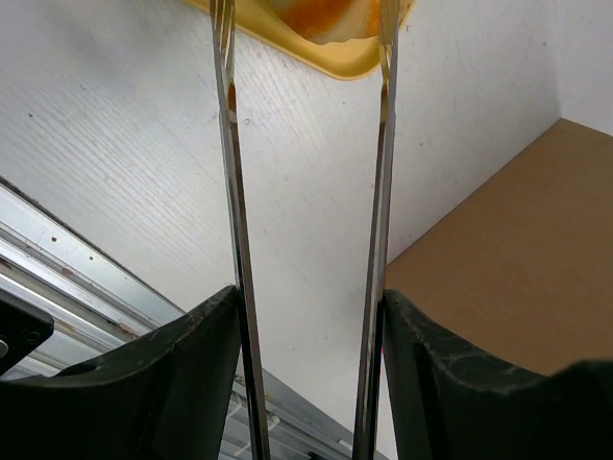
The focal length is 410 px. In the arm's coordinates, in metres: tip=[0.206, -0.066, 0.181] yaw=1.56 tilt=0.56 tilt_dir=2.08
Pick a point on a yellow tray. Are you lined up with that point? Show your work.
Yellow tray: at (348, 61)
Spot straight below the gripper: (197, 146)
Error right in the image ≈ 0.111 m
Error up in the image ≈ 0.044 m
Image right, in the arm's axes = (cos(yaw), sin(yaw)) = (cos(1.56), sin(1.56)) = (0.011, 1.000)
Image up, in the arm's axes = (-sin(yaw), cos(yaw)) = (-1.000, 0.011)
Move = error right * image right + error up * image up = 0.111 * (0.011, 1.000) + 0.044 * (-1.000, 0.011) = (-0.043, 0.111) m
New position = tip + move = (0.206, -0.066) + (-0.043, 0.111) = (0.163, 0.045) m
Length of the move = sqrt((-0.043)^2 + 0.111^2) = 0.119 m
Lined up (within 0.02 m)? 0.119 >= 0.02, so no
